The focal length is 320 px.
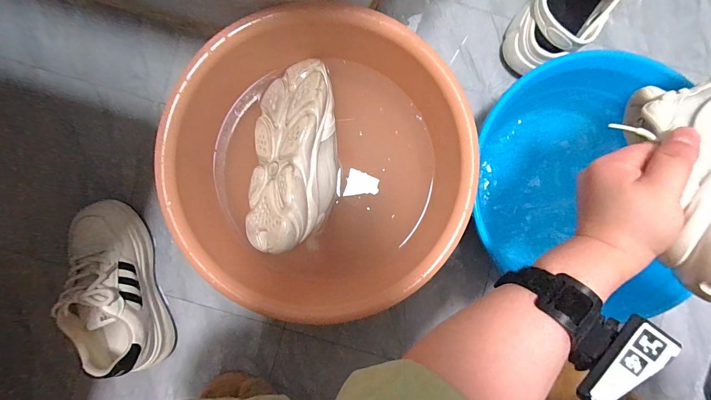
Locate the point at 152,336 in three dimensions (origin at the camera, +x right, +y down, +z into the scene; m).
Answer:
(-0.294, 0.198, 0.465)

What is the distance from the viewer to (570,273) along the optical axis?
0.236 metres

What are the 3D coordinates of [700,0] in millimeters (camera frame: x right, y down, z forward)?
(596, -345, 556)

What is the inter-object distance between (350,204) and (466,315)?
0.884 feet

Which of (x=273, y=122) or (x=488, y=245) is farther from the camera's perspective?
(x=273, y=122)

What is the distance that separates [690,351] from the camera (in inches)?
21.50

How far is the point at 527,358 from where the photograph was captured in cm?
21.9

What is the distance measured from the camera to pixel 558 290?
22.9 cm

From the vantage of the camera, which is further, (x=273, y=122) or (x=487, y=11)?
(x=487, y=11)

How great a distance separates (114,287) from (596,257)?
551 millimetres

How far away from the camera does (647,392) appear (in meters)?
0.524

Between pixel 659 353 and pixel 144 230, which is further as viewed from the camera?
pixel 144 230

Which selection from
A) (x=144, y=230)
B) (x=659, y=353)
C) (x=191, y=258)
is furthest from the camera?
(x=144, y=230)

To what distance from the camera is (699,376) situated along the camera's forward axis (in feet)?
1.778

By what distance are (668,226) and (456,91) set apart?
247 millimetres

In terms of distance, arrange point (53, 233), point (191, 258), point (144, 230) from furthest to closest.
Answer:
1. point (144, 230)
2. point (53, 233)
3. point (191, 258)

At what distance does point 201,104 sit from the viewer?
42.4 cm

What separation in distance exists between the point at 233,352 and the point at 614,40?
82.8cm

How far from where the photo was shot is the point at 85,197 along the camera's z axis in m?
0.470

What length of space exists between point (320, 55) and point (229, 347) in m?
0.481

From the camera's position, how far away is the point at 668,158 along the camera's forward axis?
0.746 feet

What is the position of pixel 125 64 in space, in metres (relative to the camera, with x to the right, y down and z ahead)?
(-0.391, -0.231, 0.547)

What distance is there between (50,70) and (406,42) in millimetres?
615
